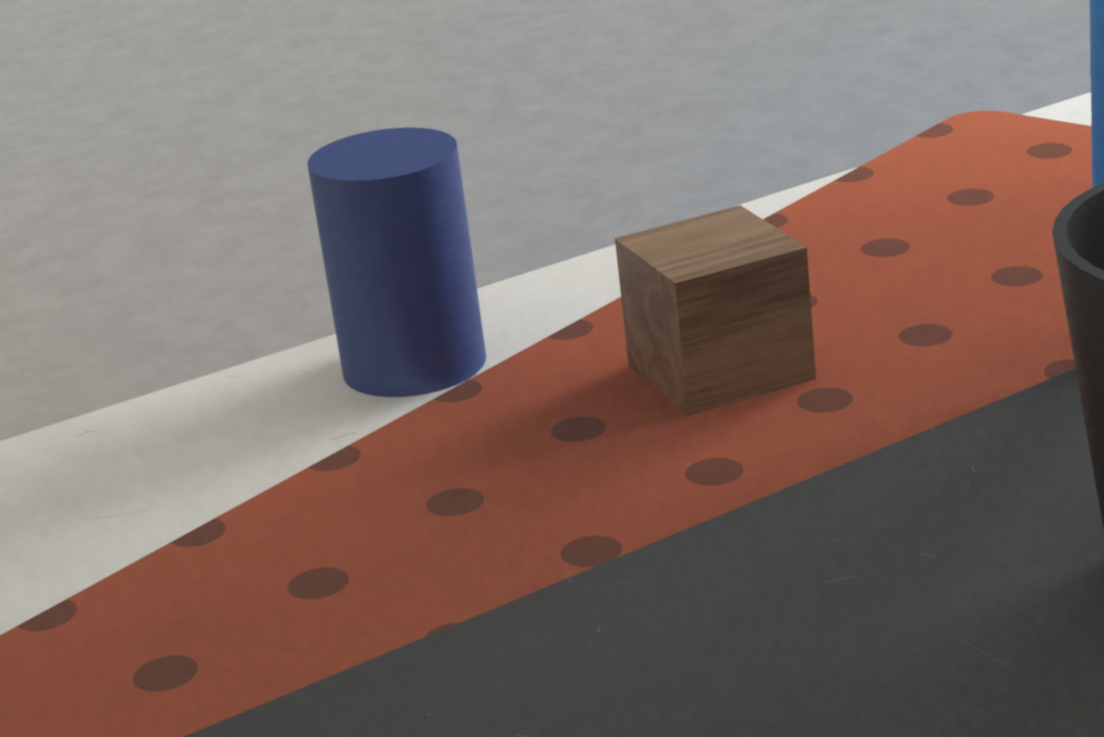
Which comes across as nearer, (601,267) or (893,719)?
(893,719)

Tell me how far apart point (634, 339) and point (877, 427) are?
8.5 centimetres

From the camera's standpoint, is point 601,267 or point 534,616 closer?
point 534,616

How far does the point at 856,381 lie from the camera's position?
66.2 cm

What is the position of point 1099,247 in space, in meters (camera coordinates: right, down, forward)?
(0.125, -0.028, 0.515)

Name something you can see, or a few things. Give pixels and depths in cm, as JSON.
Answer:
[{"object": "cylinder", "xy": [398, 261], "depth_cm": 67.2}]

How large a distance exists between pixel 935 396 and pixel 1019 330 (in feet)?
0.165

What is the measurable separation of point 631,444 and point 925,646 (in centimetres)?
14.8

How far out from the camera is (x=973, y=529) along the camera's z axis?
560 mm

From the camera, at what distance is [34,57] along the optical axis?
4.461m

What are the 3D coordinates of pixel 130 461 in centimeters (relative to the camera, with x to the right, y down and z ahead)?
(-12.6, 2.8, 67.2)

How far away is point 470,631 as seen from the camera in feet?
1.783

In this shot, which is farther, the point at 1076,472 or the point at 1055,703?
the point at 1076,472

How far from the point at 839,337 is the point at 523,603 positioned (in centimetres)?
18.2

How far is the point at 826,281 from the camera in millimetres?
731

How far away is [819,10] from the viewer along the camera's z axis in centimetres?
414.2

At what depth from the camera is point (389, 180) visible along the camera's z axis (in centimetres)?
66.1

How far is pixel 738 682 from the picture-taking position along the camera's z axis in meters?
0.510
